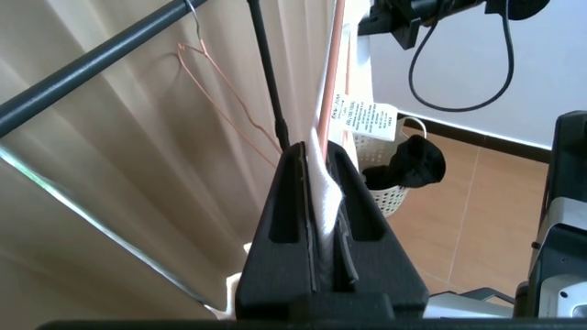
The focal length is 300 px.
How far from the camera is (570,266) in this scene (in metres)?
0.422

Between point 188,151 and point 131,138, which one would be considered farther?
point 188,151

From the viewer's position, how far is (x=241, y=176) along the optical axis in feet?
3.589

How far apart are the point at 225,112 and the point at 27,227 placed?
52.9 cm

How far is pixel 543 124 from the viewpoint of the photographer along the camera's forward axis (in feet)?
4.878

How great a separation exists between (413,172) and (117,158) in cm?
99.7

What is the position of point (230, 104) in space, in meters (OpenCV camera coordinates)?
(-0.180, -0.185, 0.896)

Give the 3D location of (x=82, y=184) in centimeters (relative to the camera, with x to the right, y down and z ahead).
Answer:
(-39.9, 3.7, 56.6)

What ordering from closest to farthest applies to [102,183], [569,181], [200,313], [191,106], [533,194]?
[569,181] → [102,183] → [191,106] → [200,313] → [533,194]

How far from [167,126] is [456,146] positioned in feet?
5.111

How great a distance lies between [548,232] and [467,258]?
0.966m

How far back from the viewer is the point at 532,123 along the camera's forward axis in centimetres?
150.9

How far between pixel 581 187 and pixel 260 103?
83.0cm

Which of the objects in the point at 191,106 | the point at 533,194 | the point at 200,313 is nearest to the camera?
the point at 191,106

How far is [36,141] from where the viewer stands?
1.557 feet

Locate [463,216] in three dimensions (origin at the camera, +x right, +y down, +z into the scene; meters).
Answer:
(0.819, 0.242, 1.402)

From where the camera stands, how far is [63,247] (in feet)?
1.889

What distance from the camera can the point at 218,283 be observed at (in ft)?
4.058

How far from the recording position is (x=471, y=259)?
127.3 cm

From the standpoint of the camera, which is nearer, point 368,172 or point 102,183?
point 102,183

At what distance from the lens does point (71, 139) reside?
0.526 meters

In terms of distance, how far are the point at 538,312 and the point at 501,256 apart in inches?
42.12
